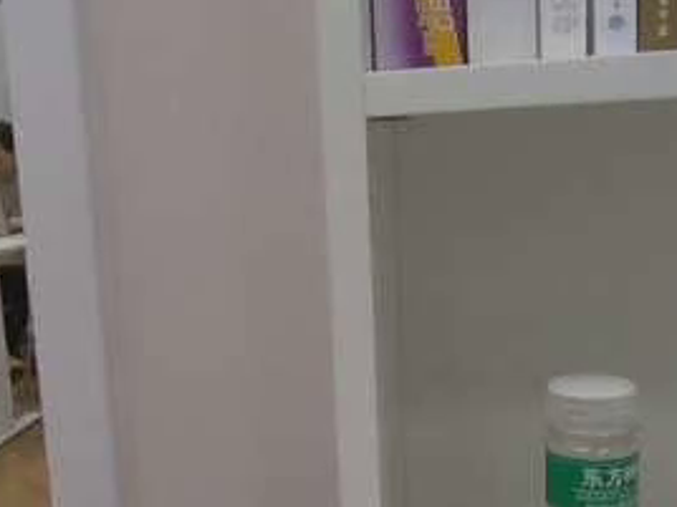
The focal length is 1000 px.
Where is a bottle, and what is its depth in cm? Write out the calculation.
Location: (592, 409)
Endpoints: (545, 491), (636, 494)
Apparent size = √((636 - 545)² + (494 - 491)²) = 91 px
Actual size ≈ 3.9 cm
Distance from the camera = focal length × actual size / apparent size = 1000 × 3.9 / 91 = 42.9 cm
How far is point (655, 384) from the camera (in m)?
0.638
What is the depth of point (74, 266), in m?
0.707
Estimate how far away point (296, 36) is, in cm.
65.0
